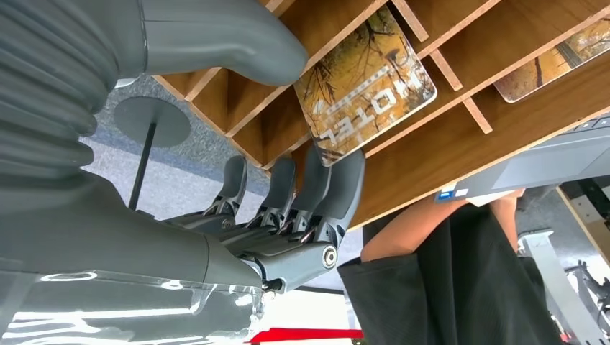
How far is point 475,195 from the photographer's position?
0.409 m

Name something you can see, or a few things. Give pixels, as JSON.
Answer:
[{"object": "printed hotel card", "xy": [370, 83]}]

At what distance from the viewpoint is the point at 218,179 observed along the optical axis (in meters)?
1.666

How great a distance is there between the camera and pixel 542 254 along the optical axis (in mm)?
3076
